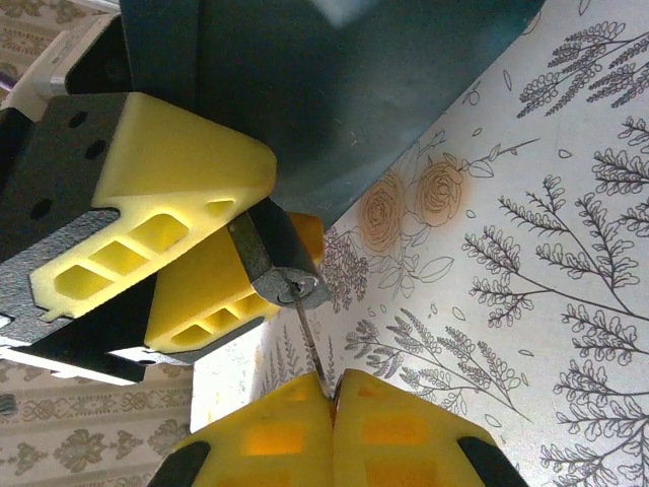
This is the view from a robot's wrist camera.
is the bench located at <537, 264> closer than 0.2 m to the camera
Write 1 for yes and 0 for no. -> 1
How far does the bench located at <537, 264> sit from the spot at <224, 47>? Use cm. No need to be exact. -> 11
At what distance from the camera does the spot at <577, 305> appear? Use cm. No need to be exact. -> 11
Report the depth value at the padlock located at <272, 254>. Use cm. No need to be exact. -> 9
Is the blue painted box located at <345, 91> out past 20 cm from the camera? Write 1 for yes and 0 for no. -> 0
